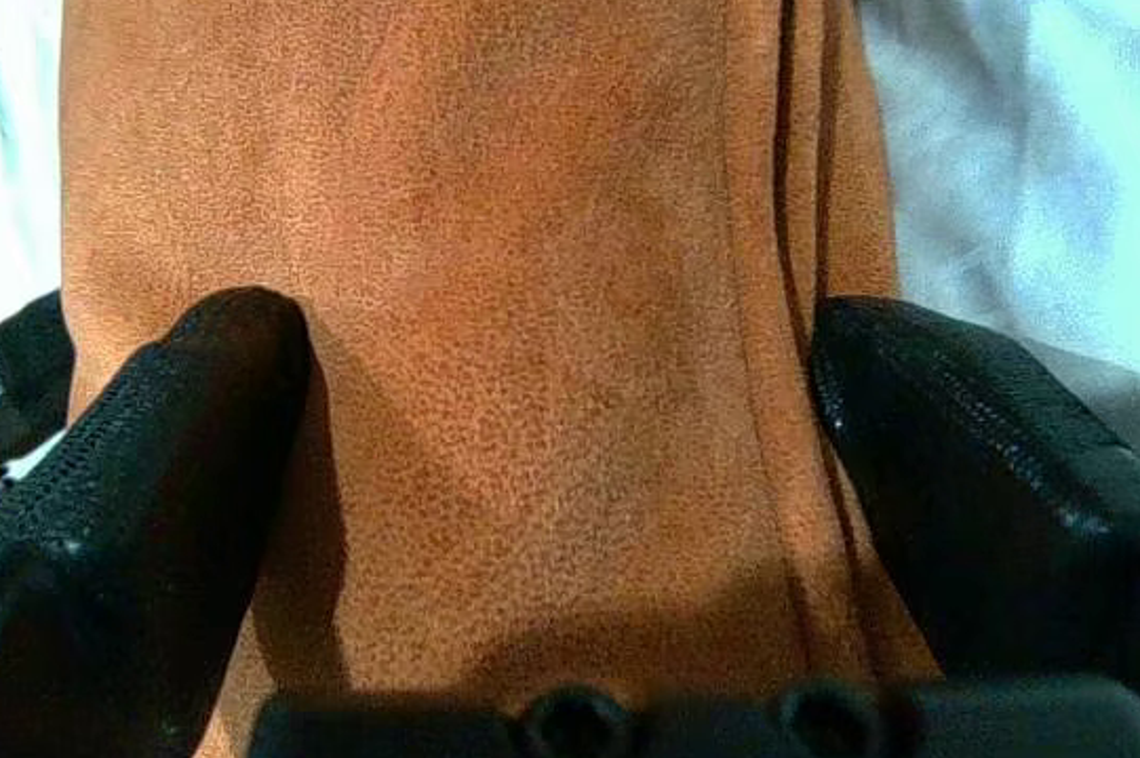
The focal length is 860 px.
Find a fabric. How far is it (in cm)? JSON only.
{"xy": [473, 62], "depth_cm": 9.8}
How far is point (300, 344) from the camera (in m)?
0.10
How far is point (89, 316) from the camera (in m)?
0.12
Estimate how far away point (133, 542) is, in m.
0.06
